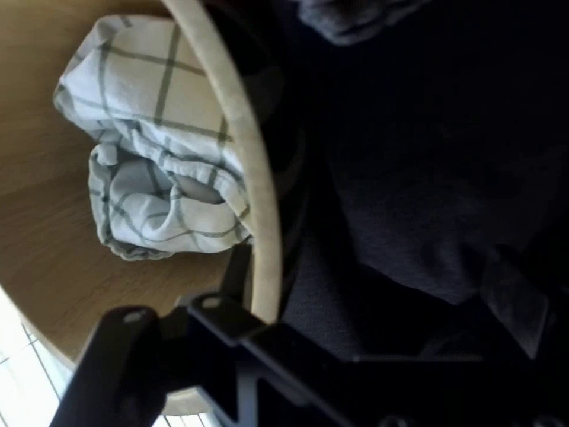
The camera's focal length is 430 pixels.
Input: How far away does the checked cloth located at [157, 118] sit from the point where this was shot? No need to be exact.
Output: approximately 27 cm
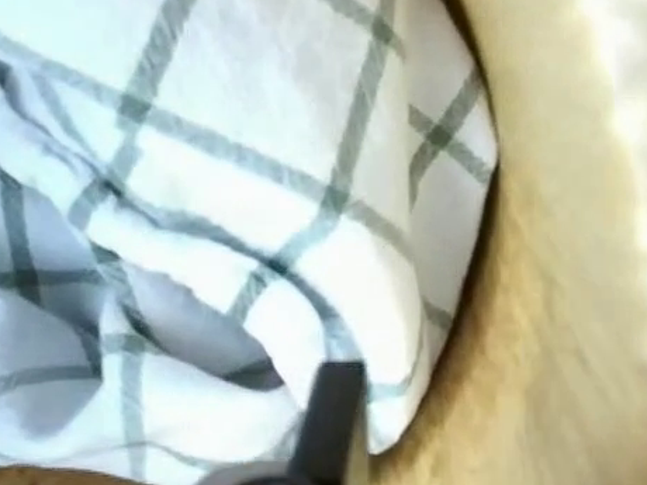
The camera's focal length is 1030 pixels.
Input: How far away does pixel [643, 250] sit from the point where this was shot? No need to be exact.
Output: approximately 11 cm
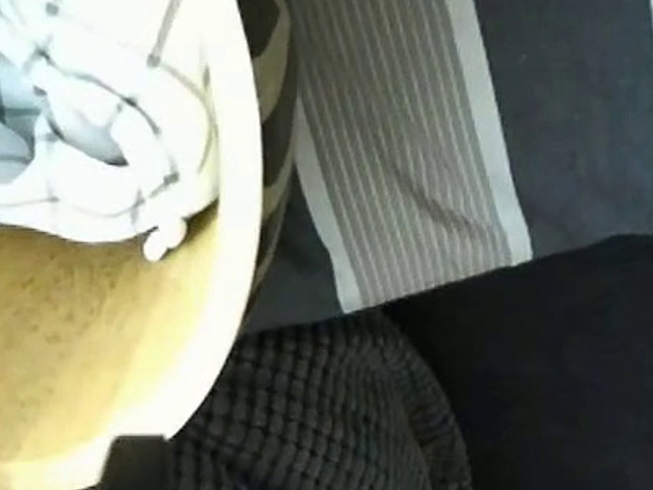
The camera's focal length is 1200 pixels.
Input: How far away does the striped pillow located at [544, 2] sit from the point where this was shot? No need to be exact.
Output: approximately 49 cm
